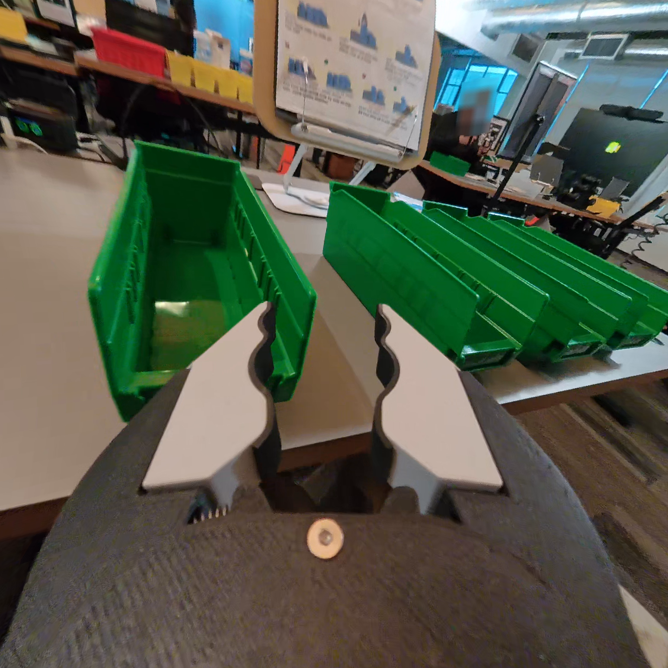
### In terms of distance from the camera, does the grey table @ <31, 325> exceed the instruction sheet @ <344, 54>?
no

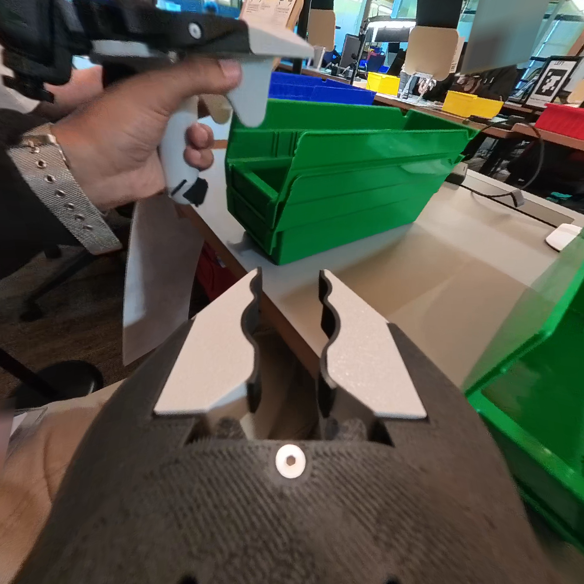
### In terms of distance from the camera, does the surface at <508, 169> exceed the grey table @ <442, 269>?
yes

